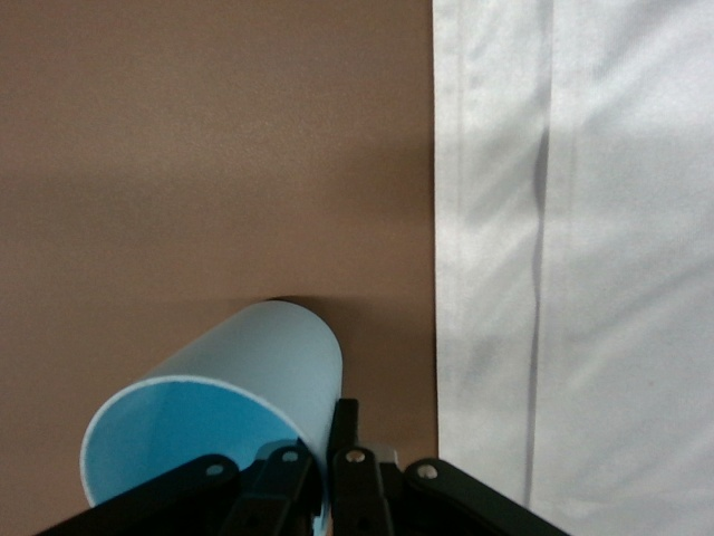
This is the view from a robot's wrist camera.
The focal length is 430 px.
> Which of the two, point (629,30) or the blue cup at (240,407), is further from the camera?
the blue cup at (240,407)
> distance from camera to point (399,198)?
180 mm
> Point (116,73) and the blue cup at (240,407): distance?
151 mm
